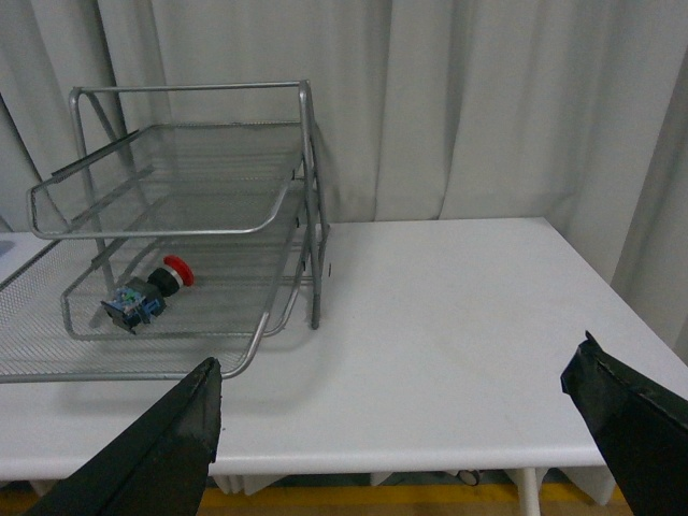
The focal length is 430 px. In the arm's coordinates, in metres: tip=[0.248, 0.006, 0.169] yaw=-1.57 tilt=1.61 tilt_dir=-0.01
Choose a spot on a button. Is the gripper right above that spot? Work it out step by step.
Button: pixel (145, 292)
Where the gripper would land: below the picture
Error right in the picture ≈ -0.199 m
Error up in the picture ≈ 0.265 m
Picture right, in the arm's axes = (cos(yaw), sin(yaw)) = (cos(-1.57), sin(-1.57)) = (0.001, -1.000)
Picture up, in the arm's axes = (-sin(yaw), cos(yaw)) = (1.000, 0.001)
Move = error right * picture right + error up * picture up = -0.199 * (0.001, -1.000) + 0.265 * (1.000, 0.001) = (0.265, 0.199) m
Target = tip + move = (0.248, 0.006) + (0.265, 0.199) = (0.513, 0.205) m
Distance to move = sqrt(0.265^2 + 0.199^2) = 0.331 m
Lined up (within 0.02 m)? 0.331 >= 0.02, so no
